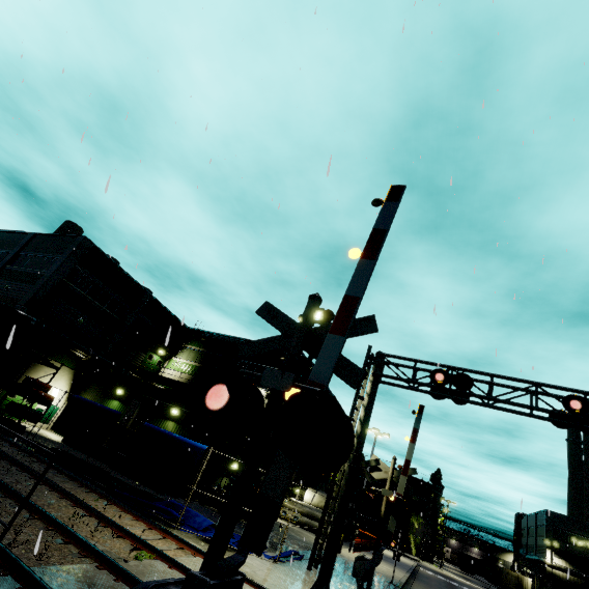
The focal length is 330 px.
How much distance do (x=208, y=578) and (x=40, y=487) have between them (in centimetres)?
1204

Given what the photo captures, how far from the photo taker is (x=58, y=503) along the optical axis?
1062 cm

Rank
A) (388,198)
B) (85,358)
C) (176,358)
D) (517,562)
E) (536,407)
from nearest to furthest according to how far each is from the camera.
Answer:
(388,198) < (536,407) < (85,358) < (176,358) < (517,562)

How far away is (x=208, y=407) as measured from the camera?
3894 millimetres

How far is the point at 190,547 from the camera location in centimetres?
1097

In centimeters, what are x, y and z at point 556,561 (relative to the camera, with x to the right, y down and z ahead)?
(4516, 4626, 5411)

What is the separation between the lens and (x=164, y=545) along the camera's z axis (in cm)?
1072

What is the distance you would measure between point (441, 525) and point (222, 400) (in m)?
89.3

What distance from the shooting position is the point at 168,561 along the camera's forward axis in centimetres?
904

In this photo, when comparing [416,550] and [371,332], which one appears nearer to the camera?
[371,332]

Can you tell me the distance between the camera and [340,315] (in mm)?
4331

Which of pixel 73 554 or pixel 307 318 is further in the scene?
pixel 73 554

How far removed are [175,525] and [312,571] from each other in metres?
6.61

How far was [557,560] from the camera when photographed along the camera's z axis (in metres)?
54.1

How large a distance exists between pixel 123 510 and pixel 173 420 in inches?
546

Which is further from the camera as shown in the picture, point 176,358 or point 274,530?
point 176,358

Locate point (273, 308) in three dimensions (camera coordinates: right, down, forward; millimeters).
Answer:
(-306, 239, 4994)

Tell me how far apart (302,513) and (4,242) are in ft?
135

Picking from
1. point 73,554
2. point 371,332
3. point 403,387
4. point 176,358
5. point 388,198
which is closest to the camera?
point 371,332

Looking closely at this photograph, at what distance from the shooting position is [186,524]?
1466 cm

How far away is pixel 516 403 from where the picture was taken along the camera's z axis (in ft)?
36.5

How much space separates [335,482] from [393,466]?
8.59ft

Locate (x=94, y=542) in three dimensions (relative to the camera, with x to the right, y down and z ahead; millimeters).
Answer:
(-5361, 6754, 9030)
